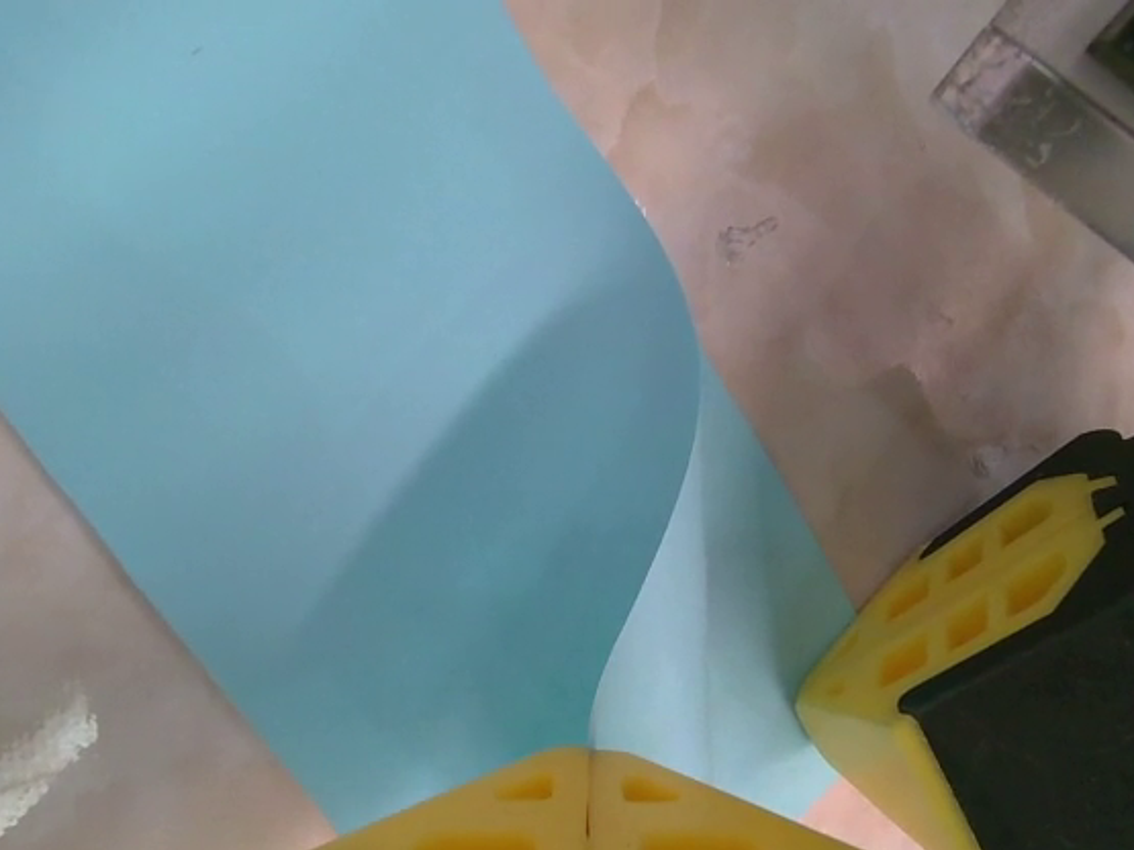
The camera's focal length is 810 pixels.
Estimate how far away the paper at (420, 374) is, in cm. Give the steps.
True size ≈ 9.8 cm
Endpoints: (129, 572), (644, 224)
Size in the image = √((644 − 129)² + (572 − 224)²) = 622 px
Distance from the camera = focal length × true size / size in the image = 810 × 9.8 / 622 = 12.8 cm
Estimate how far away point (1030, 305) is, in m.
0.171
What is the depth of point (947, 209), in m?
0.163
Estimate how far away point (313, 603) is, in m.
0.122
